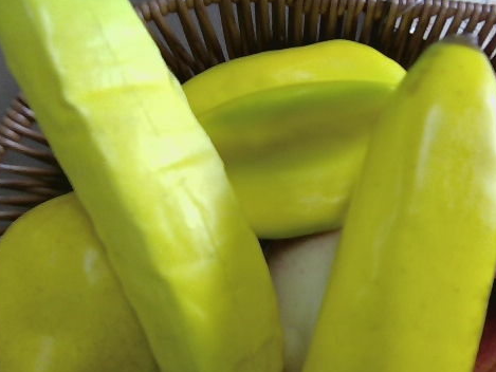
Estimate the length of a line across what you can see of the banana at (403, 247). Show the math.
True size ≈ 3.3 cm
Edges: (343, 230), (492, 273)
Size in pixels = sqrt((492 - 343)^2 + (273 - 230)^2) = 155 px
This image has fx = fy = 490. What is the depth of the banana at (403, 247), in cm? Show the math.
Distance from the camera = focal length * true size / size in pixels = 490 * 3.3 / 155 = 10.4 cm
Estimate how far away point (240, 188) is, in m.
0.146
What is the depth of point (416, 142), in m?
0.103
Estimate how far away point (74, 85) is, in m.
0.122
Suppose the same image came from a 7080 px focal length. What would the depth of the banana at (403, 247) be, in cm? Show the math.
Distance from the camera = focal length * true size / size in pixels = 7080 * 3.3 / 155 = 150.7 cm
